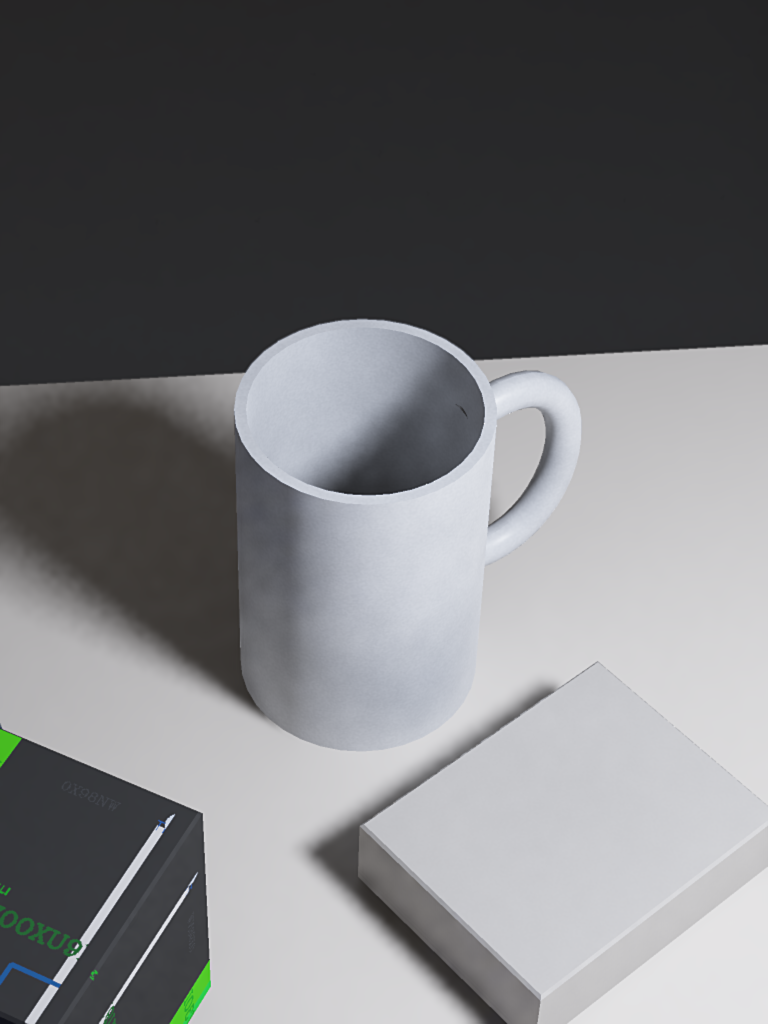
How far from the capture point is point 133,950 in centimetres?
54.3

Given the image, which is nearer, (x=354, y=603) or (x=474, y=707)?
(x=354, y=603)

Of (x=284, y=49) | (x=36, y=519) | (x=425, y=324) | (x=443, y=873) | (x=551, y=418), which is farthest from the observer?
(x=284, y=49)

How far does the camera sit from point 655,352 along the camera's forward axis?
774mm

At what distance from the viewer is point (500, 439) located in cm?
74.6

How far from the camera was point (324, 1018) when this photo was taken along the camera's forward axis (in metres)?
0.61

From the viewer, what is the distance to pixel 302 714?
65.7cm

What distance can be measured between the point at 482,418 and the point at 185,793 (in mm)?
130

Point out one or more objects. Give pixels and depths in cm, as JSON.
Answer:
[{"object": "mug", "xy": [376, 568], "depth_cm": 60.9}]

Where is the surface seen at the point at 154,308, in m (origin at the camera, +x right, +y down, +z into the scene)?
(-0.163, -0.144, 1.734)

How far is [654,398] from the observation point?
29.91 inches

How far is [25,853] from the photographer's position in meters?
0.55

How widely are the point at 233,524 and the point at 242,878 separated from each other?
12.5cm

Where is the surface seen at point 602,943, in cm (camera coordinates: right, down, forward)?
(5.3, 10.5, 59.5)

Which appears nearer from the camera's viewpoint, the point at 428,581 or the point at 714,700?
the point at 428,581

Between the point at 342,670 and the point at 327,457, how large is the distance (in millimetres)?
64

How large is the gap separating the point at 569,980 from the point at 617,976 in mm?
25

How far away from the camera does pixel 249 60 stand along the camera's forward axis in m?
1.93
